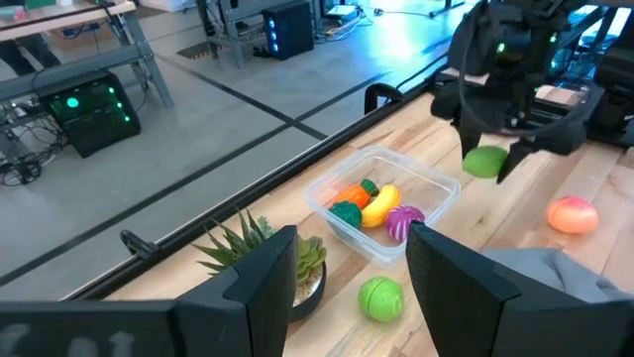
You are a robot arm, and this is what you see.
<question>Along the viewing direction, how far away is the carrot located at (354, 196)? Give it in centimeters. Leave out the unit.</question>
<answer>48.7</answer>
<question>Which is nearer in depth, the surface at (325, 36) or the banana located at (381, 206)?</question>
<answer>banana located at (381, 206)</answer>
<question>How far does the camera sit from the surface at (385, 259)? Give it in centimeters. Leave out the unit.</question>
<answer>38.6</answer>
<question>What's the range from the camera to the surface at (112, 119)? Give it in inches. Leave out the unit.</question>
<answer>92.4</answer>
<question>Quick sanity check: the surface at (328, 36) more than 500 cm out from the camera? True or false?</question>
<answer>false</answer>
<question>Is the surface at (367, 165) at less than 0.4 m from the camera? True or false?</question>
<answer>false</answer>
